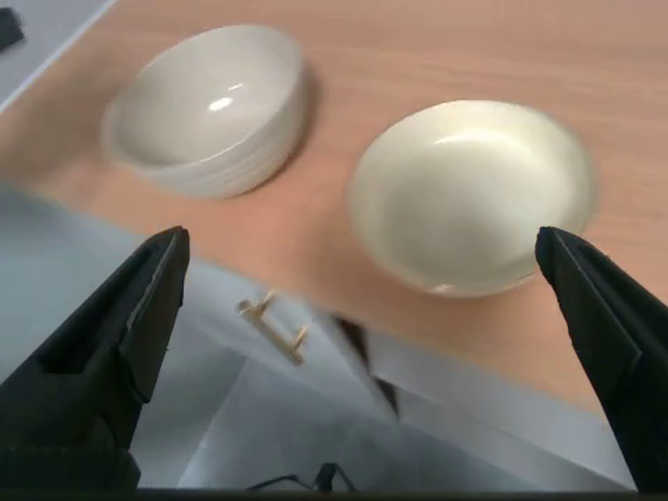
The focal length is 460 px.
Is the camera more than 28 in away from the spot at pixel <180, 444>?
Yes
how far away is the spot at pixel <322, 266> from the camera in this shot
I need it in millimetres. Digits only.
308
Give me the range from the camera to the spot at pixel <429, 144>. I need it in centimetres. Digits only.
34
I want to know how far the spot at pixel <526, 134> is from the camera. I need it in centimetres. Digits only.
31
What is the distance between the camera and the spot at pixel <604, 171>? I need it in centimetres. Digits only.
30
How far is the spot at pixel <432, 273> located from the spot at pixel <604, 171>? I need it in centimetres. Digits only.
14
